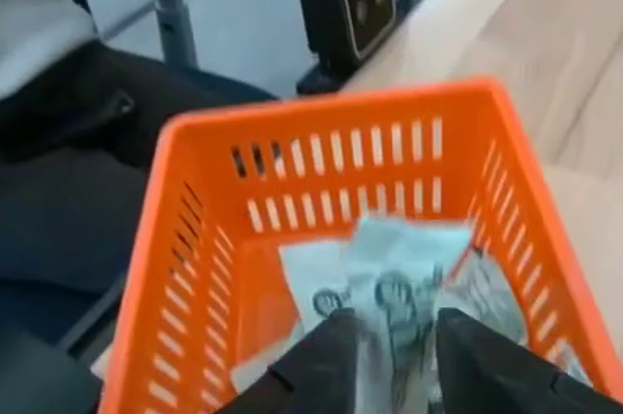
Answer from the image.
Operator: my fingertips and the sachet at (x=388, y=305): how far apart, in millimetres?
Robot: 25 mm
